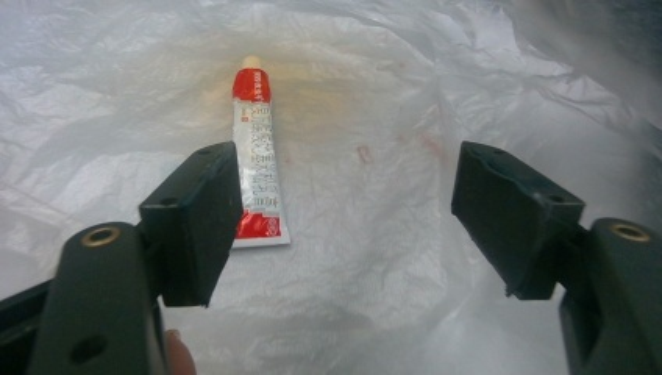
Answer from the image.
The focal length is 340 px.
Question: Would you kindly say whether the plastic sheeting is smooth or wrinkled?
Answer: Wrinkled

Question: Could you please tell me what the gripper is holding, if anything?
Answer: The gripper isn't holding anything.

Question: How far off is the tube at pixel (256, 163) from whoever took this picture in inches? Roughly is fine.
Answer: 7 in

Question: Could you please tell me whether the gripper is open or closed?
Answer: The gripper is open.

